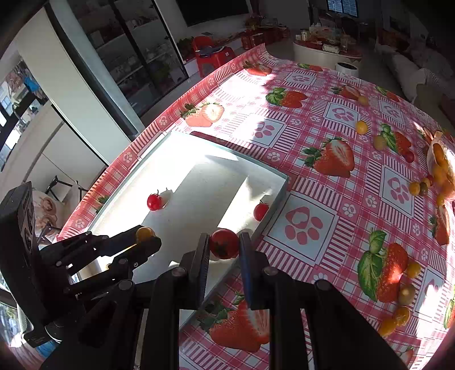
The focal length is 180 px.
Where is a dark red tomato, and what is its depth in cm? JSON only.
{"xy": [223, 243], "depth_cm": 11.2}
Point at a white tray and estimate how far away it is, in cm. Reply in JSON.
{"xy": [218, 185], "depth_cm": 23.3}
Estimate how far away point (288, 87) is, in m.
0.33
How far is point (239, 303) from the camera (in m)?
0.16
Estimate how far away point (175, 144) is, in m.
0.28
